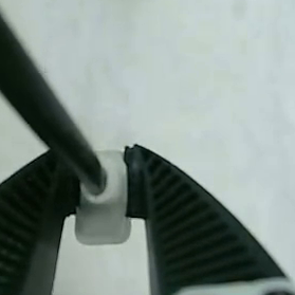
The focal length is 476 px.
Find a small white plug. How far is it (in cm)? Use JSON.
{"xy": [103, 215], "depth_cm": 12.2}
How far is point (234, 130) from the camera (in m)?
0.245
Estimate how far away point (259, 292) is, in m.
0.079
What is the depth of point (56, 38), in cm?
24.4
